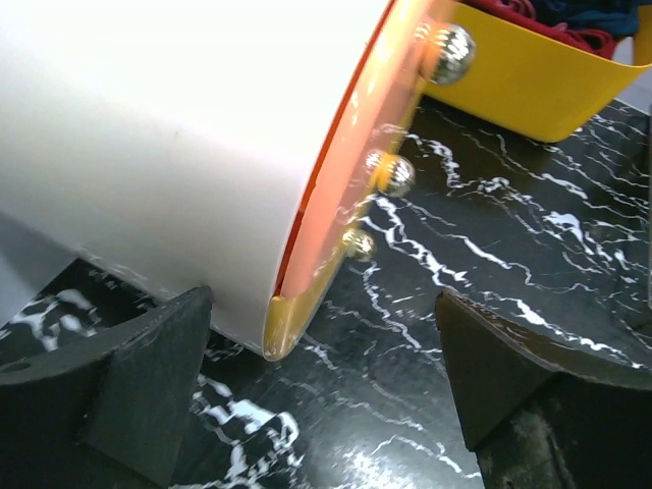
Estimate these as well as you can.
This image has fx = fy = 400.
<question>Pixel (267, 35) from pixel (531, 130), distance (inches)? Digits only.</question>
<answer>17</answer>
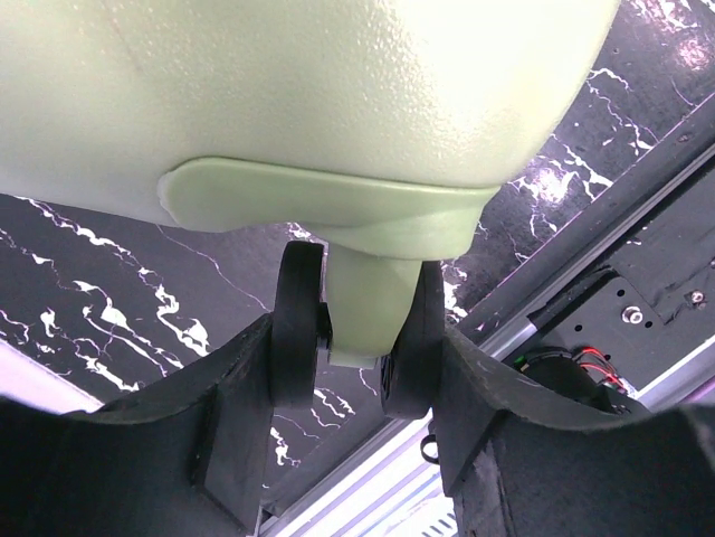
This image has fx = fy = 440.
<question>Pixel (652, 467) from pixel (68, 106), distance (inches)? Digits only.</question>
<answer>4</answer>
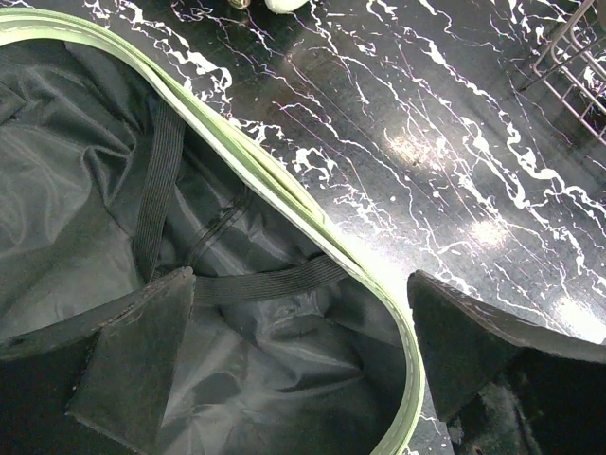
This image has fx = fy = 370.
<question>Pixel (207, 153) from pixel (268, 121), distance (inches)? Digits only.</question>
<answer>4</answer>
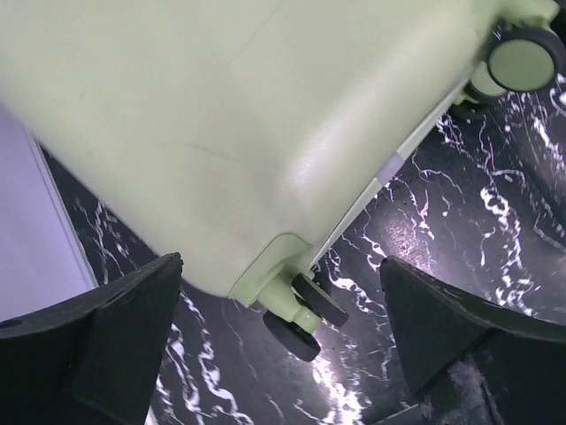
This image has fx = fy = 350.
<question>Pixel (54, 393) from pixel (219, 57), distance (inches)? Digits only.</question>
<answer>9</answer>
